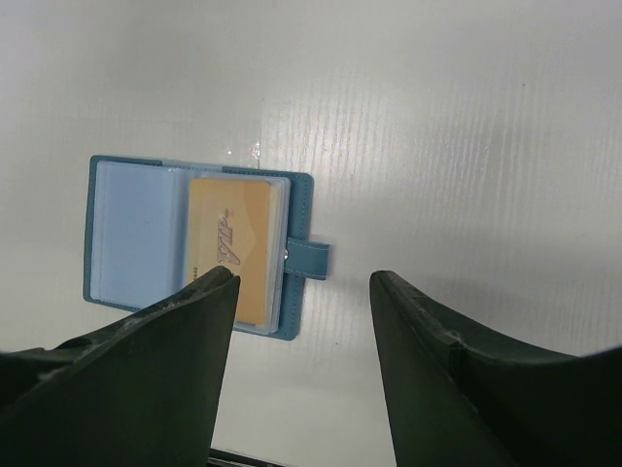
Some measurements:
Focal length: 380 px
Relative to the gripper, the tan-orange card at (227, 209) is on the left.
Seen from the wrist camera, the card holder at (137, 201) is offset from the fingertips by 11 cm to the left.
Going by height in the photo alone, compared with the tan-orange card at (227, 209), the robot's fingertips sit lower.
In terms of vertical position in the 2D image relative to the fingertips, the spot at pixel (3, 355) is further down.
